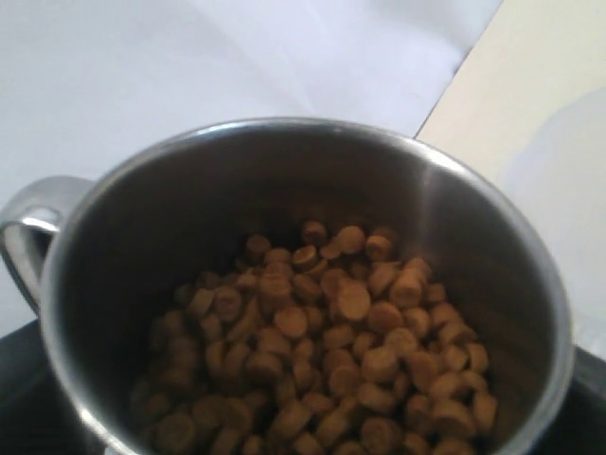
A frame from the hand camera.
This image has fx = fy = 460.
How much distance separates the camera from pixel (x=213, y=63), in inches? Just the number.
12.8

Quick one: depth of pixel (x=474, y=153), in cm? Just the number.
38.8

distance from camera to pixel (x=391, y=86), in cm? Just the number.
39.7

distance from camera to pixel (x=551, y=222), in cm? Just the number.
31.9

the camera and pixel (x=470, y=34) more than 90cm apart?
No.

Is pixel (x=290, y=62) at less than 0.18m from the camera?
No.

